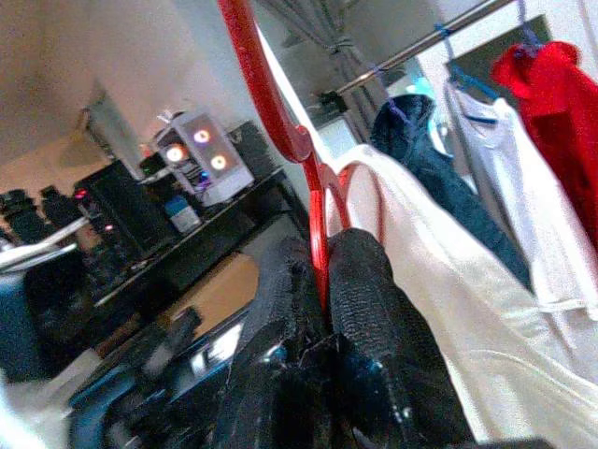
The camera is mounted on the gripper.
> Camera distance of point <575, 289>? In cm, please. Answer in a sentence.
In camera coordinates, point <575, 289> has a depth of 50.2 cm.
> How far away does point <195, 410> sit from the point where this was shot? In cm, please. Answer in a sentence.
Looking through the camera, point <195, 410> is about 11.4 cm away.
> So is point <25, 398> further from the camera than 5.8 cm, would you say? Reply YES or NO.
YES
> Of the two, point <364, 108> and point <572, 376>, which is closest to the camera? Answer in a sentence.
Of the two, point <364, 108> and point <572, 376>, the one nearest the camera is point <572, 376>.
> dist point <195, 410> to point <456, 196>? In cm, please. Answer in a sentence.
As the crow flies, point <195, 410> to point <456, 196> is 56.3 cm.
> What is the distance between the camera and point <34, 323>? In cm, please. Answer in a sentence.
Point <34, 323> appears at a camera distance of 11.8 cm.
